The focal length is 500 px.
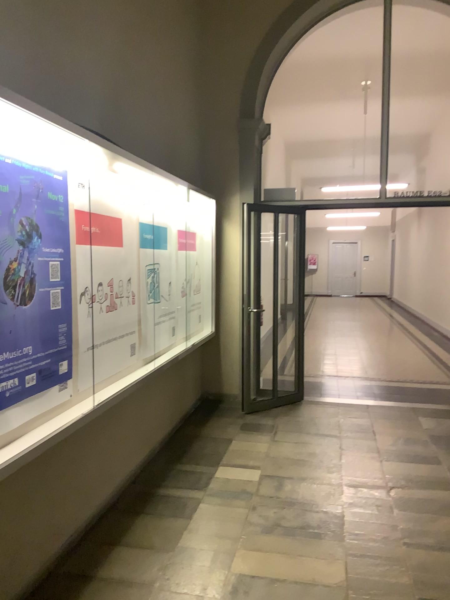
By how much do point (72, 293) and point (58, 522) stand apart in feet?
3.88

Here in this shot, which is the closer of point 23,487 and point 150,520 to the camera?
point 23,487

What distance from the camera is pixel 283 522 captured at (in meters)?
2.92

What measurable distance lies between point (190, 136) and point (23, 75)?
2485 millimetres

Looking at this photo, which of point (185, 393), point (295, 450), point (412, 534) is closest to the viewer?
point (412, 534)

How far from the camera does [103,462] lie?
3049mm

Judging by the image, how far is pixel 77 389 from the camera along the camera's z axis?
2.63 metres

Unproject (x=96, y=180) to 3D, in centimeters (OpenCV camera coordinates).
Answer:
(-72, -63, 279)

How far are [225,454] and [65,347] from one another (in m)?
1.90

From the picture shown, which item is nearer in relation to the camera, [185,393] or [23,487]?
[23,487]

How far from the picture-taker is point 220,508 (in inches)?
121

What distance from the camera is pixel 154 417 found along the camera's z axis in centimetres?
388

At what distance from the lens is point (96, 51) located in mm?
2867

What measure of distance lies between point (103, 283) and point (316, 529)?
6.17ft

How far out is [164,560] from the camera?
2574 millimetres

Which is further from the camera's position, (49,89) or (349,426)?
(349,426)

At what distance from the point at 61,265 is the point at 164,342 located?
1.67 m

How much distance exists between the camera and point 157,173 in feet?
11.6

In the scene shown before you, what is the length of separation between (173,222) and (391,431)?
8.56 ft

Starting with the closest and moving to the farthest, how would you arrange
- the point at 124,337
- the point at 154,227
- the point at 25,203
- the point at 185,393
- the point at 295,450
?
the point at 25,203, the point at 124,337, the point at 154,227, the point at 295,450, the point at 185,393

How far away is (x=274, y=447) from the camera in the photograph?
13.3 feet

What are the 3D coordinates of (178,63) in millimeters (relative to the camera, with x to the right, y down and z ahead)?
(-393, -1970, 4258)

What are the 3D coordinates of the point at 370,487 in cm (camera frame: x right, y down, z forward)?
(98, 131, 335)
